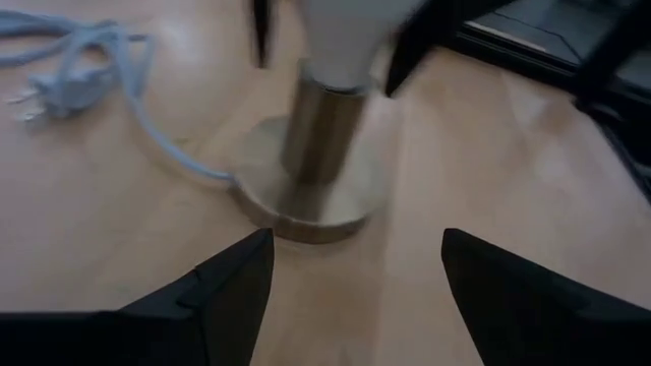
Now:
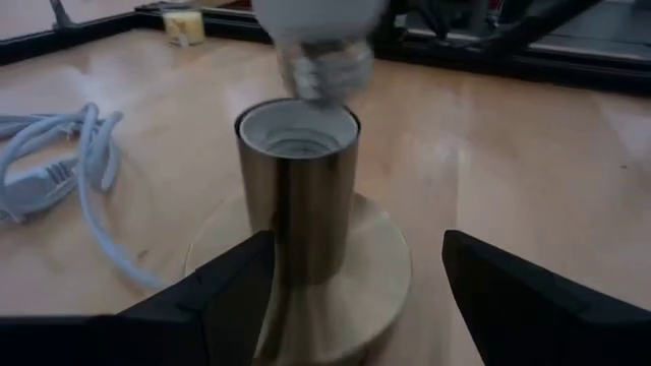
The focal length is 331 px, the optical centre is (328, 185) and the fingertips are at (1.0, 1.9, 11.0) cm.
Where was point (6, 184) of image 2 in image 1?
[67, 80]
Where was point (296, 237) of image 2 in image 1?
[315, 151]
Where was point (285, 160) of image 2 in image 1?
[329, 95]
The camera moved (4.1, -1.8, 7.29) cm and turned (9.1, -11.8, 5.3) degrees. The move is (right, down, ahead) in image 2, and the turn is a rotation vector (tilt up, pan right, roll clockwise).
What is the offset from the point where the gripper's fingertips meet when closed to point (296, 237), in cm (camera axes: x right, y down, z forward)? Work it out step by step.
Same point in image 1: (315, 151)
Lens distortion: small
Corrected for the turn = (315, 151) rotated by (-9.1, 11.8, -5.3) degrees = (383, 202)
Shift in x = 383 - 296 = 87 px
Pixels from centre = 383 - 328 = 55 px
Depth = (focal length · move right - pixels from centre · move ahead) / shift = (331 · 4.1 - 55 · 7.29) / 87 = (1357.1 - 400.95) / 87 = 956.15 / 87 = 11.0 cm
Right of the camera = (x - centre x) · depth / focal length = (296 - 328) · 11.0 / 331 = -1.1 cm
Down from the camera = (y - centre y) · depth / focal length = (237 - 185) · 11.0 / 331 = 1.7 cm
From the fingertips = (right, down, depth) - fingertips = (-1.1, 1.7, 11.0) - (1.0, 1.9, 11.0) = (-2.1, -0.2, 0.0) cm
If I closed now, would that point be between the fingertips? maybe
